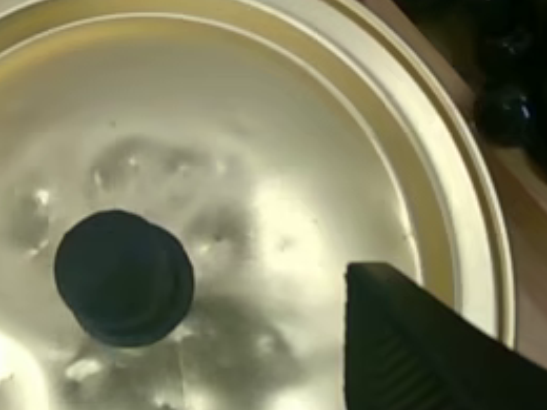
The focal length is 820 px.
[request] How far do you reckon the black knob @ (125,278) is from the lid @ (207,139)?
Options: 46 mm | 92 mm
[reply] 46 mm
[request] How far away does the point at (373,167) sit from the point where this was shot?
Options: 197 mm | 425 mm | 134 mm | 289 mm
[reply] 197 mm
[request] Estimate the camera's range to the point at (13,36).
Options: 561 mm | 949 mm | 197 mm | 332 mm
[reply] 197 mm
[request] How far away from the viewer does the point at (341,257) sit?
Options: 830 mm | 191 mm | 311 mm | 508 mm
[reply] 191 mm
[request] Work out how far the point at (461,125) is from the point at (373,167).
Options: 6 mm | 12 mm | 23 mm | 3 mm
[reply] 23 mm
